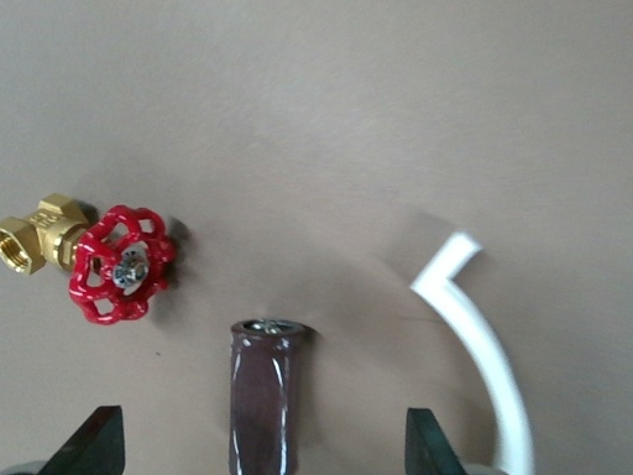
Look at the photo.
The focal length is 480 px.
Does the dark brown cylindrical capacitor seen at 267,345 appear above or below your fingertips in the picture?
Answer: Above.
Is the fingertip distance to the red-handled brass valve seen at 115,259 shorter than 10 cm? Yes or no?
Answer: Yes.
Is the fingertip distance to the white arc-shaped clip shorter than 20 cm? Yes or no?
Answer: Yes.
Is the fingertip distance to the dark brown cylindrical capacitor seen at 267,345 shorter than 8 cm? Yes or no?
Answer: Yes.
